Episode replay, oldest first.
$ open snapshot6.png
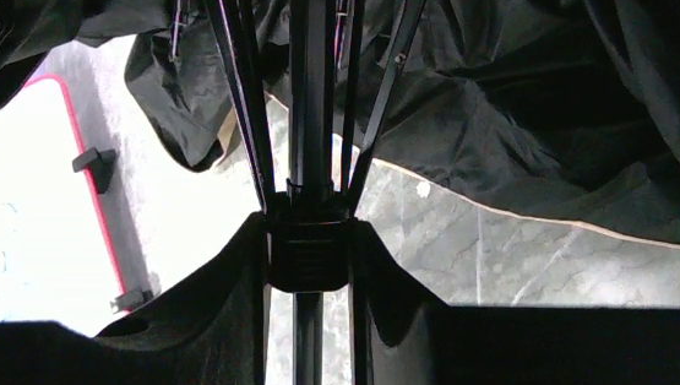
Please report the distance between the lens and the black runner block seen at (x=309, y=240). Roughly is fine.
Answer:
5 inches
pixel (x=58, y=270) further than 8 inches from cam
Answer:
yes
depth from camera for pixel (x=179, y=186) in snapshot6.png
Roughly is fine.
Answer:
17 inches
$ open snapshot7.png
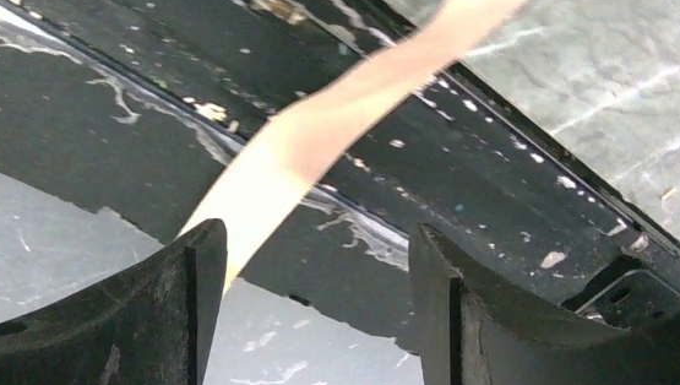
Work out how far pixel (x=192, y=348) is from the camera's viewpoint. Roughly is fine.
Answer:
5 inches
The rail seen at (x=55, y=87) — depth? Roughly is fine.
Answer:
7 inches
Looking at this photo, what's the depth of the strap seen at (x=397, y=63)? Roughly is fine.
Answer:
7 inches
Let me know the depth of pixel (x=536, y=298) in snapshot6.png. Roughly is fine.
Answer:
7 inches
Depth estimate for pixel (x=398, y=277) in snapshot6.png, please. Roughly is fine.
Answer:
4 inches
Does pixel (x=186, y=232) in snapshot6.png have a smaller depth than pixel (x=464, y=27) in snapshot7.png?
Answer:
no
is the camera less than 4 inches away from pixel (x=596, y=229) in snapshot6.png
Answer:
no
